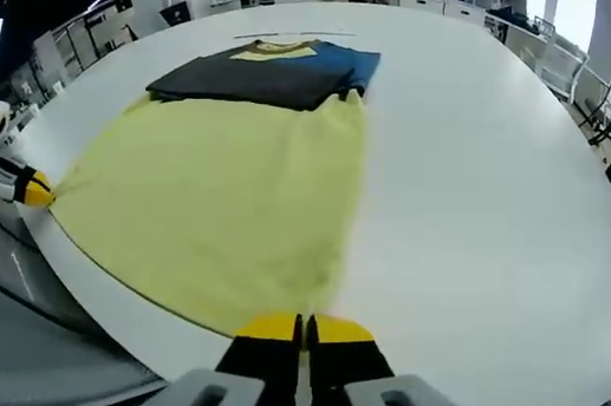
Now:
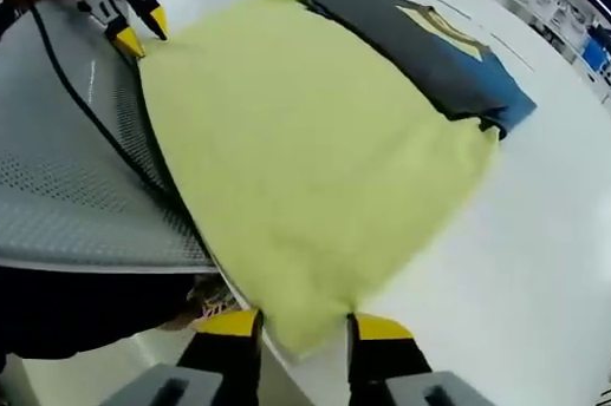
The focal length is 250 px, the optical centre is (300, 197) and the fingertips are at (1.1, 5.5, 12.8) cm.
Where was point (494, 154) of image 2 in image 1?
[363, 109]
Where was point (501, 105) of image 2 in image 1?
[347, 72]
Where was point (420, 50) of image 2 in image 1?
[262, 77]
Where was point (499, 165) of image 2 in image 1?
[373, 115]
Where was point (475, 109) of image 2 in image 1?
[327, 89]
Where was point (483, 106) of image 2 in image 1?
[333, 83]
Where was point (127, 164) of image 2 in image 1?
[61, 327]
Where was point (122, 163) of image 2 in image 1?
[57, 328]
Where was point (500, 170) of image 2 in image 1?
[377, 118]
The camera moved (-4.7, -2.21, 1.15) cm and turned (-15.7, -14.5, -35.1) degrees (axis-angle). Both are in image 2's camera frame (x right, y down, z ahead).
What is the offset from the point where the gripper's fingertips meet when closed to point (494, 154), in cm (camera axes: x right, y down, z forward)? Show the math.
In image 1: (363, 109)
Lens distortion: too large to triangulate
Depth by eye: about 16.1 cm
Right of the camera: about 16.3 cm
Down from the camera: about -3.6 cm
From the fingertips = (right, down, depth) - fingertips = (16.3, -3.6, 16.1) - (1.1, 5.5, 12.8) = (15.2, -9.1, 3.3) cm
Would closing now pinch that exact spot? no
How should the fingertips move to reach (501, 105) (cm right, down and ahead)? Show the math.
In image 1: (347, 72)
Lens distortion: too large to triangulate
Depth by eye: about 17.9 cm
Right of the camera: about 20.4 cm
Down from the camera: about -9.3 cm
From the fingertips = (right, down, depth) - fingertips = (20.4, -9.3, 17.9) - (1.1, 5.5, 12.8) = (19.3, -14.8, 5.1) cm
Would closing now pinch that exact spot? no
